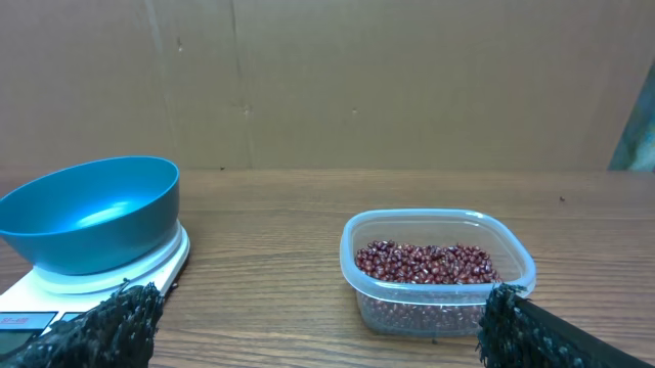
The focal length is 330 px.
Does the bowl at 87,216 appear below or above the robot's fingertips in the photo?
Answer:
above
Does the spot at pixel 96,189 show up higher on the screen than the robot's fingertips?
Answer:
yes
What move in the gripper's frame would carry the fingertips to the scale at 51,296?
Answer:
264 mm left, 161 mm down, 168 mm forward
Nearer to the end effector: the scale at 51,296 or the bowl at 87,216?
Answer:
the scale
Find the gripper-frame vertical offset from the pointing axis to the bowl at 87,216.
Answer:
133 mm down
